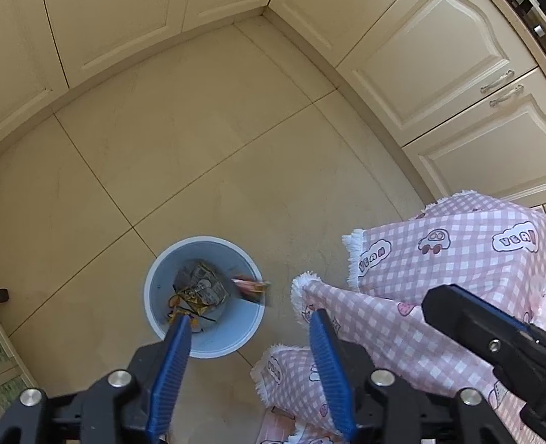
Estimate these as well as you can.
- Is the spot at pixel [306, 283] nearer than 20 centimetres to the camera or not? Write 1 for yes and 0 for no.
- 0
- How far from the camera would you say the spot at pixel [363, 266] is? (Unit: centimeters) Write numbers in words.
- Fifty-eight centimetres
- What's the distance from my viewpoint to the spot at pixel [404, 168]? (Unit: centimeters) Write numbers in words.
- One hundred eighteen centimetres
